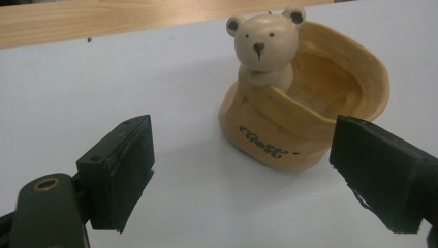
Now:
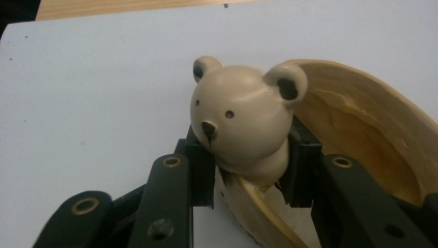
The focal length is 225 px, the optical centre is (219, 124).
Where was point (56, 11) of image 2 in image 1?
out of view
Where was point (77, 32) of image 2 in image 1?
out of view
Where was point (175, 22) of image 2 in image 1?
[31, 61]
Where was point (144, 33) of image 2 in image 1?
out of view
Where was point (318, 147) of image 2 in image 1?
on the gripper
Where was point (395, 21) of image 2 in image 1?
hidden
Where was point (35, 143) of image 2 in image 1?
out of view
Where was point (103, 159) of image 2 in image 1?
out of view
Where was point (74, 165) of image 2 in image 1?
out of view
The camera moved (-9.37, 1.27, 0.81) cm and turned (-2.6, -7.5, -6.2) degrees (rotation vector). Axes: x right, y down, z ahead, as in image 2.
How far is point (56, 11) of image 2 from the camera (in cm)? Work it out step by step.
Same point in image 1: out of view, so can't triangulate
Estimated depth ≈ 24.5 cm
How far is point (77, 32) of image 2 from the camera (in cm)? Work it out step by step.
Same point in image 1: out of view, so can't triangulate
Estimated depth ≈ 20.3 cm
